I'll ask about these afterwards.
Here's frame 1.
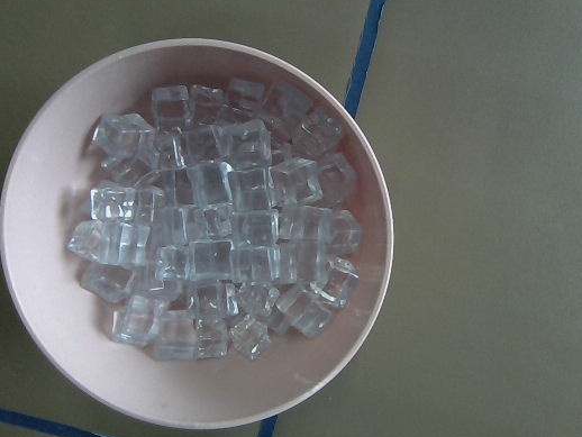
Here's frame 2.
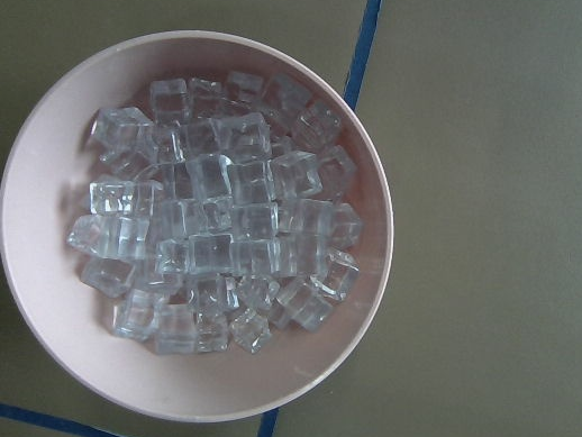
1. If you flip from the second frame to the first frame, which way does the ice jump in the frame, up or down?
up
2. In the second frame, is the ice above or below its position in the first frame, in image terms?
below
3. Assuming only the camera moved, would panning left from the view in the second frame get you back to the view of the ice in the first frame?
yes
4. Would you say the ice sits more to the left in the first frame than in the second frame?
no
